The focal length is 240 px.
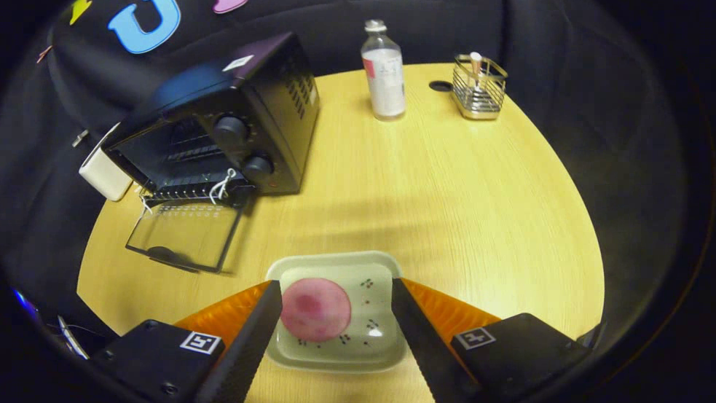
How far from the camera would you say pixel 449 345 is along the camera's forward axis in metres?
0.072

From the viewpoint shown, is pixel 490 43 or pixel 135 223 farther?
pixel 490 43

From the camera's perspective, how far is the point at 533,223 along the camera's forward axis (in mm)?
247

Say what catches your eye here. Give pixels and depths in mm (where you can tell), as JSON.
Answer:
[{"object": "white label", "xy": [382, 73], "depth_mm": 319}, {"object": "black toaster oven", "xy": [224, 117], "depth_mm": 199}, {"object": "small wire basket", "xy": [479, 90]}, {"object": "table", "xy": [443, 208], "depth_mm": 287}, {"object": "white block", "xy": [104, 171]}, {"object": "pale square plate", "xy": [369, 347], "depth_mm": 200}]

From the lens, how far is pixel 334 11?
0.456 metres

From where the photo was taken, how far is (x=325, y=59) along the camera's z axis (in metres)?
0.601

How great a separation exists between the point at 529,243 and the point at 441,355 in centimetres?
24.5

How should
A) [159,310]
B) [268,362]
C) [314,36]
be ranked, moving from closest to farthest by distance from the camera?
[268,362] → [159,310] → [314,36]

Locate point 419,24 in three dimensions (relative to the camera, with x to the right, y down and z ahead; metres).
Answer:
(0.209, -0.607, 0.512)

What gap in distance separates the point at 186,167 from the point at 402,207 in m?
0.408

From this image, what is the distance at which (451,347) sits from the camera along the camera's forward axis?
0.229ft

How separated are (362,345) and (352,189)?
8.99 inches

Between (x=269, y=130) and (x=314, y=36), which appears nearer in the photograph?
(x=269, y=130)

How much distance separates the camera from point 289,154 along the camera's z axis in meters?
0.286

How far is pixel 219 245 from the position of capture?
30.5 centimetres

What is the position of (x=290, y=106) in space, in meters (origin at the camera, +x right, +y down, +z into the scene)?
(-0.088, -0.144, 0.285)

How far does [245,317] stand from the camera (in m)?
0.094

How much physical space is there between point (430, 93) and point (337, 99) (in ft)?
0.667
